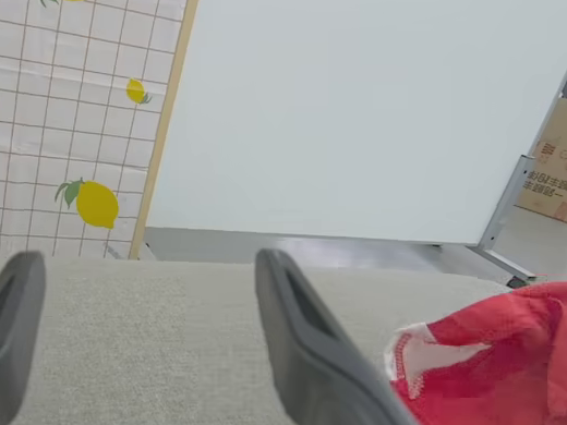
Operator: The spot at pixel 525,233 or the spot at pixel 387,157, which one's closer?
A) the spot at pixel 387,157
B) the spot at pixel 525,233
Robot: A
Operator: How far does the spot at pixel 329,56 sit from the spot at pixel 393,164?
A) 18 cm
B) 4 cm
C) 36 cm
D) 9 cm
Robot: C
Operator: What's the depth of the spot at pixel 329,56 in this frame?
A) 166 cm
B) 60 cm
C) 84 cm
D) 119 cm
Robot: D
Operator: Please tell me the depth of the spot at pixel 492,338 as seen from the camera.
A) 48 cm
B) 29 cm
C) 81 cm
D) 17 cm
Robot: B
